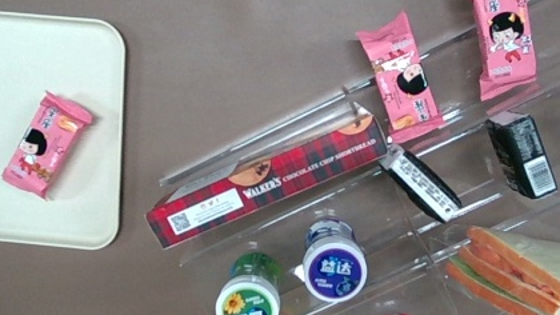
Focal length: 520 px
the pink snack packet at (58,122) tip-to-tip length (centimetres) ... 11.3
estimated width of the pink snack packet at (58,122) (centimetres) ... 5.1
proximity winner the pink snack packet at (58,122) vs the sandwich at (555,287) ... sandwich
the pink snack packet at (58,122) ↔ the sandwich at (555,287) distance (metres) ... 0.503
